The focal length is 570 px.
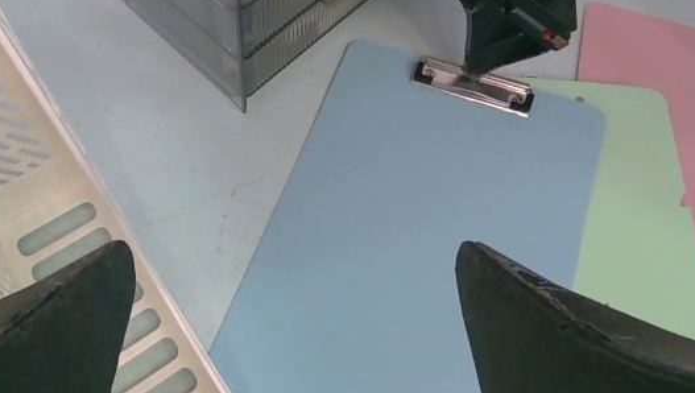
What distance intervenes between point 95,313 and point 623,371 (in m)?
0.10

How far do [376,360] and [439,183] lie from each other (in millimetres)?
143

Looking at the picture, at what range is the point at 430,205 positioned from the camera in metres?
0.44

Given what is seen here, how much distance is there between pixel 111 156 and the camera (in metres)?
0.42

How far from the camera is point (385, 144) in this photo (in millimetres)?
455

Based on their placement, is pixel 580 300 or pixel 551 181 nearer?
pixel 580 300

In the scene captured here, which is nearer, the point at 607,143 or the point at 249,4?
the point at 249,4

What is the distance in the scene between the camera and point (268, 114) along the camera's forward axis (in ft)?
1.49

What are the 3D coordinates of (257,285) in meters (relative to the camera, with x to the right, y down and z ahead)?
(-0.064, 0.062, 0.395)

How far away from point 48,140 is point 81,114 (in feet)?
0.27

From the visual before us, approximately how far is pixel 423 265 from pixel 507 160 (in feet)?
0.37

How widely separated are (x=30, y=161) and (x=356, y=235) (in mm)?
231

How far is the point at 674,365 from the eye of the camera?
7.2 cm

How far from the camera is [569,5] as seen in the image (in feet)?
1.28

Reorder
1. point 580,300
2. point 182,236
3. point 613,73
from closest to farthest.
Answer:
point 580,300 → point 182,236 → point 613,73

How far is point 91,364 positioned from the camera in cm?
11.6

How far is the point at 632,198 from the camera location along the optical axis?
0.46 metres

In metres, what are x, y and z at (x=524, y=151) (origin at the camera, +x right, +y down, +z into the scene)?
(0.139, -0.036, 0.463)

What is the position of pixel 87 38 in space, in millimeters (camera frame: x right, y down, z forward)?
(-222, -134, 461)

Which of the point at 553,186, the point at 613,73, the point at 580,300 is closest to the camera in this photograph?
the point at 580,300

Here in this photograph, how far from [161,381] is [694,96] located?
1.605ft

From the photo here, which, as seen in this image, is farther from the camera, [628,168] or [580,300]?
[628,168]

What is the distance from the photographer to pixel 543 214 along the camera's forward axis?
17.36 inches
